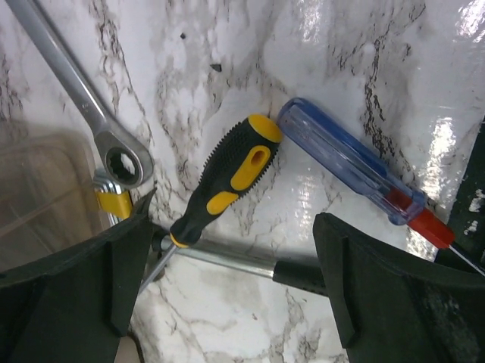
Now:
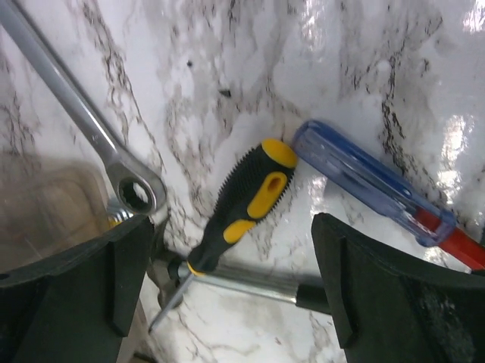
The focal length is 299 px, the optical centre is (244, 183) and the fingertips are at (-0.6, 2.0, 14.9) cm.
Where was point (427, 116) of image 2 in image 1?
[406, 100]
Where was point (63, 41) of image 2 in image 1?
[57, 6]
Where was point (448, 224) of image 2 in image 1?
[418, 204]
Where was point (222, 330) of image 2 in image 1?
[201, 305]
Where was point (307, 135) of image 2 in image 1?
[292, 112]
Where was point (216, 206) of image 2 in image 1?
[201, 178]
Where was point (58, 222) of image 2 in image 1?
[42, 189]
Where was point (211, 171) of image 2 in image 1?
[199, 145]
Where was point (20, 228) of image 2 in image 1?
[3, 191]
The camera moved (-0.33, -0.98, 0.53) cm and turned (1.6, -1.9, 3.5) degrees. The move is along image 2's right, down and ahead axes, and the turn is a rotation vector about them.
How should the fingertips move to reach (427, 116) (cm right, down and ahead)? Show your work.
In image 1: (406, 100)
Lens distortion: small
Without the rotation = (406, 100) rotated by (-1.6, 1.9, -3.5) degrees = (412, 97)
Disparity in y = 97 - 116 = -19 px
Pixels from centre = 97 - 183 = -86 px
Depth = (focal length * move down - pixels from centre * move ahead) / disparity = (299 * (-0.98) - (-86) * 0.53) / (-19) = (-293.02 - (-45.58)) / (-19) = -247.44 / (-19) = 13.0 cm
Right of the camera ~ 8.1 cm
Down from the camera ~ -3.0 cm
Offset = (right, down, depth) - fingertips = (8.1, -3.0, 13.0) - (-0.6, 2.0, 14.9) = (8.7, -5.0, -1.9) cm
Between the fingers? no
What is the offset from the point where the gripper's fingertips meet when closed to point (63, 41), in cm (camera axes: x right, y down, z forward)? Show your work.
In image 1: (57, 6)
Lens distortion: too large to triangulate
Depth by eye ~ 18.4 cm
Right of the camera ~ -11.3 cm
Down from the camera ~ -8.9 cm
Offset = (right, down, depth) - fingertips = (-11.3, -8.9, 18.4) - (-0.6, 2.0, 14.9) = (-10.7, -10.9, 3.5) cm
Between the fingers? no
